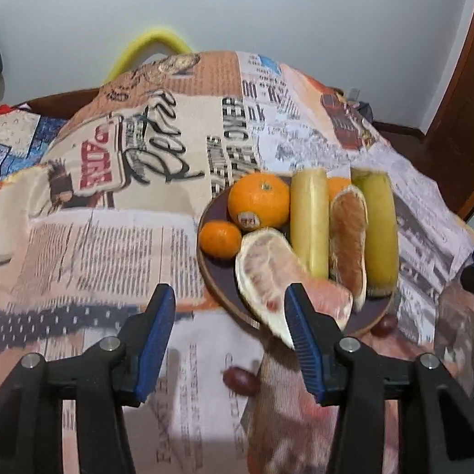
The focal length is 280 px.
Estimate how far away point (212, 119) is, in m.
0.467
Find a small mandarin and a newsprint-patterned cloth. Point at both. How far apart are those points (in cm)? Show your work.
Small mandarin: pixel (219, 239), depth ≈ 21.7 cm
Newsprint-patterned cloth: pixel (71, 245), depth ≈ 22.0 cm
Offset across the image ≈ 13.4 cm
Depth offset = 22.0 − 21.7 = 0.3 cm
Straight-line distance = √(offset across the image² + depth offset²) = √(13.4² + 0.3²) = 13.4 cm
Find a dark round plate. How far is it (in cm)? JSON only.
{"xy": [219, 286], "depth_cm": 21.0}
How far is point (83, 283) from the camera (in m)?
0.199
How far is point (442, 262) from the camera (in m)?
0.287
